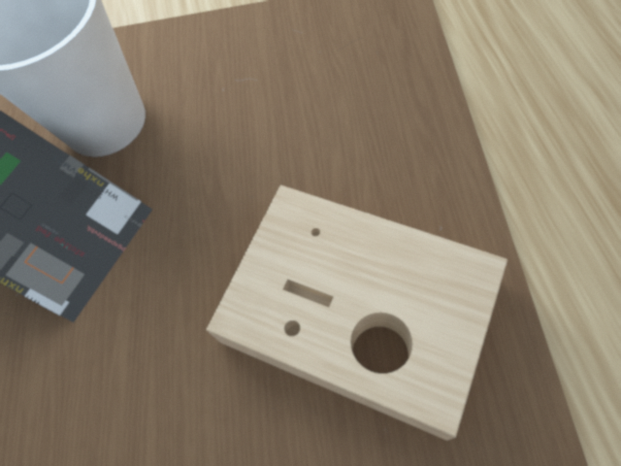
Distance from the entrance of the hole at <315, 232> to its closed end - 5 mm
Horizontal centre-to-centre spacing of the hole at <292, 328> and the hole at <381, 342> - 42 mm
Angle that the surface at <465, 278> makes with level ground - 0°
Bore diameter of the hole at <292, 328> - 8 mm
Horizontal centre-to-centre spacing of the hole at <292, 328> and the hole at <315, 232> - 51 mm
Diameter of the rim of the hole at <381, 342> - 28 mm
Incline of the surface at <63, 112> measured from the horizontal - 82°
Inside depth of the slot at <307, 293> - 8 mm
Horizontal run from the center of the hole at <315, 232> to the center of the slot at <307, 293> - 33 mm
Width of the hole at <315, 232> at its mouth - 5 mm
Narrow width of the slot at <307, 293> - 6 mm
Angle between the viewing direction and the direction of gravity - 26°
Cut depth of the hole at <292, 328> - 10 mm
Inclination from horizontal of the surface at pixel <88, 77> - 82°
